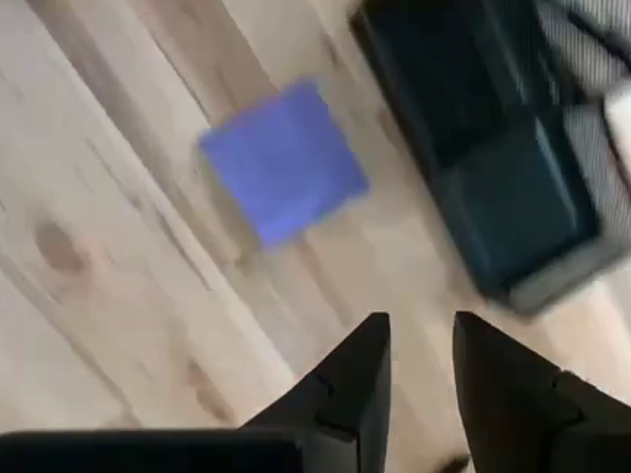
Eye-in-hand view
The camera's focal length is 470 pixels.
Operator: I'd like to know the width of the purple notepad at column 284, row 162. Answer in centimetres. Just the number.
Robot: 7.7
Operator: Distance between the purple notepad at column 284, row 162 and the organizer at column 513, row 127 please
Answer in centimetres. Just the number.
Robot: 15.2
